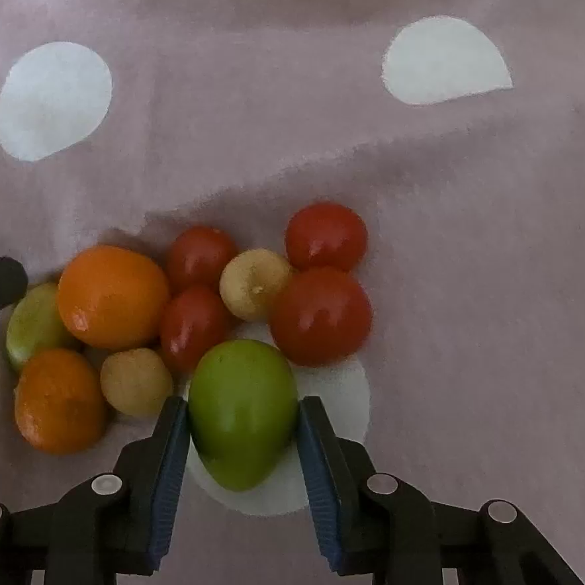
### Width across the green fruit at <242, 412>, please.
~0.030m.

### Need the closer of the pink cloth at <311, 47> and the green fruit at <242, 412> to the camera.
The green fruit.

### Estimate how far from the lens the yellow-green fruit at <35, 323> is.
~0.153m.

